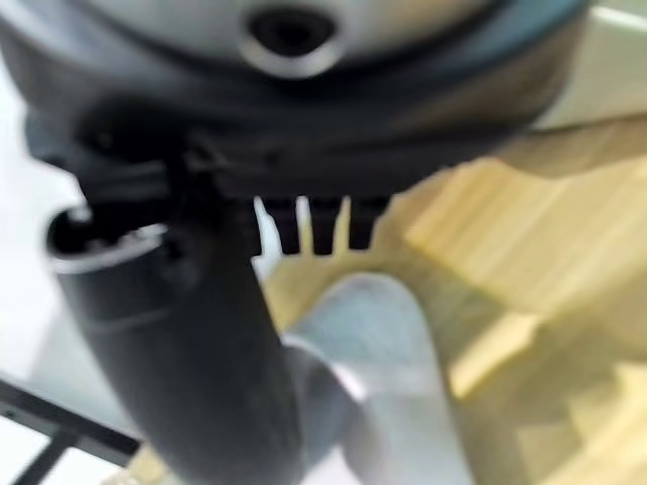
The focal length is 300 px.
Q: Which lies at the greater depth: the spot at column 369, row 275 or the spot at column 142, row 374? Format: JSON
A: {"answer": "spot at column 369, row 275"}
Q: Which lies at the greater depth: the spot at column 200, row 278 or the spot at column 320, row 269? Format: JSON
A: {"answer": "spot at column 320, row 269"}
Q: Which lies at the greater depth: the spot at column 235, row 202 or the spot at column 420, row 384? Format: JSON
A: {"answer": "spot at column 420, row 384"}
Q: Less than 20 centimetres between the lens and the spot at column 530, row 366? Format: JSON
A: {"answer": true}
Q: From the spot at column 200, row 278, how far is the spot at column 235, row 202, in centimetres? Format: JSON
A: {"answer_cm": 2.1}
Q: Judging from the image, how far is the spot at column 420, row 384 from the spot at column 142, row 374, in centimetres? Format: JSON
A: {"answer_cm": 10.7}
